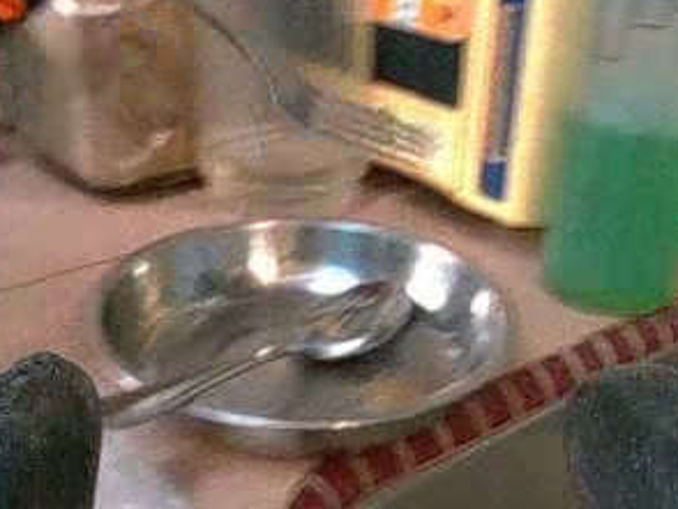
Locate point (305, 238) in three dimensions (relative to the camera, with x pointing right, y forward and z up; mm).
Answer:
(-16, 420, 7)

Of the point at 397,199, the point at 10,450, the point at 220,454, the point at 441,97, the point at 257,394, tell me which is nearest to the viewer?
the point at 10,450

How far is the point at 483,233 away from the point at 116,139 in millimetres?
201

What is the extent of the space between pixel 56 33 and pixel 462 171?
0.223 m

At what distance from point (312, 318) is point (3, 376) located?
0.298 meters

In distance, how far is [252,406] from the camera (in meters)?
0.347

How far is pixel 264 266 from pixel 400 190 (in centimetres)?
13.8

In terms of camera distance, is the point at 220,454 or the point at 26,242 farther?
the point at 26,242

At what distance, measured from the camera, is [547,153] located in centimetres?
42.9

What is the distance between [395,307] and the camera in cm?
38.2

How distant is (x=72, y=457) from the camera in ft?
0.291

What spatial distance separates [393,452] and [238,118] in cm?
23.0

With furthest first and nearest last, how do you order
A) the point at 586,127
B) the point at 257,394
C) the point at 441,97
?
1. the point at 441,97
2. the point at 586,127
3. the point at 257,394

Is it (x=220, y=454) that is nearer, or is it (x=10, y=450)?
(x=10, y=450)

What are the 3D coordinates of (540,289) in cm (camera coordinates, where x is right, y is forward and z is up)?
(9.2, 43.5, -1.7)

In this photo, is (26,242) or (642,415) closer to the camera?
(642,415)

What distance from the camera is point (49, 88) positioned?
51.2 centimetres

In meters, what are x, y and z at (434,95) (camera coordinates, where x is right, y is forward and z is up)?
(0.046, 0.468, 0.077)

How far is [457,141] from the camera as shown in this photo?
1.518 feet

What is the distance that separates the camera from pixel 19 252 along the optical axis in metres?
0.464

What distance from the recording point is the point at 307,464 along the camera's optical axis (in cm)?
31.5

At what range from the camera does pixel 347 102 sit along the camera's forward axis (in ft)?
1.593

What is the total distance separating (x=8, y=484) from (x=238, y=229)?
0.348 m
